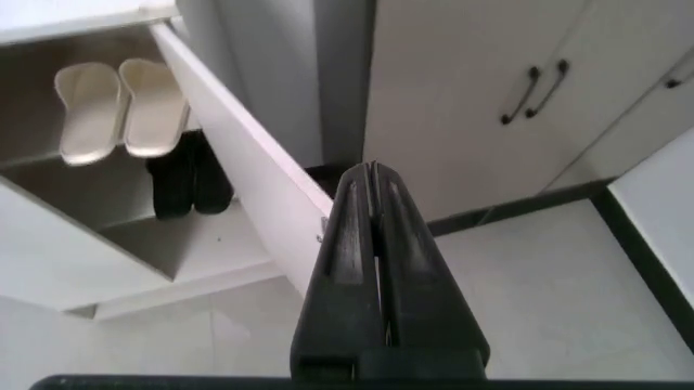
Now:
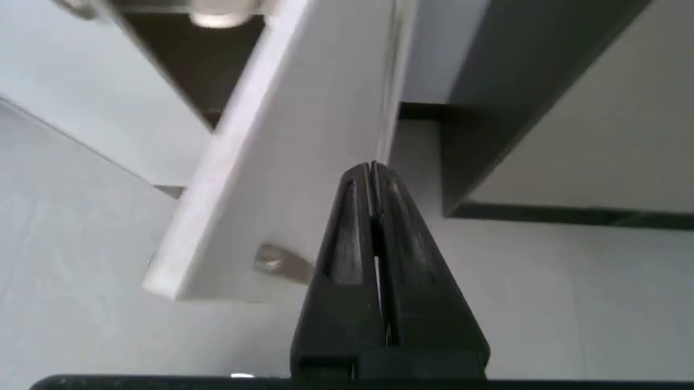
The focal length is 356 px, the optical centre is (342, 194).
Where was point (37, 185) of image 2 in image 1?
out of view
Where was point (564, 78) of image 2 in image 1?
[356, 136]
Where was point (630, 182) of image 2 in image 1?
[462, 188]
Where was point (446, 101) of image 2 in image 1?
[322, 162]
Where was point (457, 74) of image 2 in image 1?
[320, 139]
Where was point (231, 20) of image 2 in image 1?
[94, 154]
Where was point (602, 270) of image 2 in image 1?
[487, 262]
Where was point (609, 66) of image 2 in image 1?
[376, 123]
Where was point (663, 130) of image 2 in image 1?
[447, 150]
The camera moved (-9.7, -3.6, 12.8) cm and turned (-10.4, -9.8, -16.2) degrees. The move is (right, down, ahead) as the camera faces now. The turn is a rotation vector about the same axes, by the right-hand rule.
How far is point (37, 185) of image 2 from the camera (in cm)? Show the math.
In image 1: out of view, so can't triangulate
Estimated depth ≈ 104.7 cm
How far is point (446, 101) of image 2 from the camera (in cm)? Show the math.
In image 1: (322, 162)
Lens distortion: small
With the camera's turn undone = (322, 162) rotated by (10.4, 9.8, 16.2) degrees = (402, 100)
Parallax in x = 402 - 446 = -44 px
Pixels from centre = 402 - 342 = 60 px
Depth = (focal length × move right - pixels from centre × move ahead) / parallax = (356 × (-9.7) - 60 × 12.8) / (-44) = (-3453.2 - 768) / (-44) = -4221.2 / (-44) = 95.9 cm
